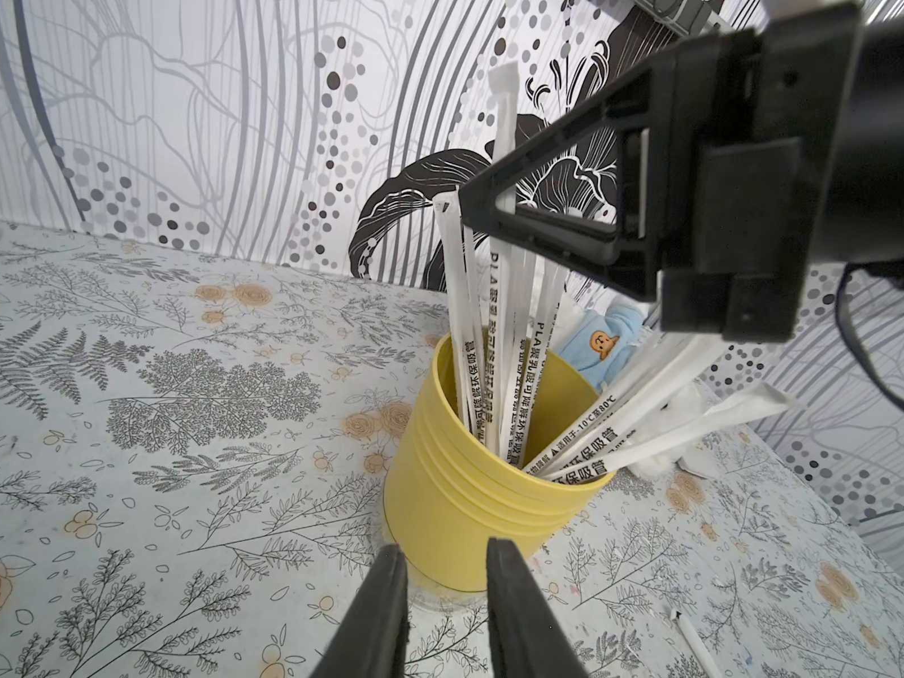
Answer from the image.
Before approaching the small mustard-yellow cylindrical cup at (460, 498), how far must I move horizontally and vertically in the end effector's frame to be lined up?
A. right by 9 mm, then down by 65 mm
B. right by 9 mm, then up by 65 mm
A
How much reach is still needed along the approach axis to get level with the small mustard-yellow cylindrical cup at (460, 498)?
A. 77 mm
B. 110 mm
A
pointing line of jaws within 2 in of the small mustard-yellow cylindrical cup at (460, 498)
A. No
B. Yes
A
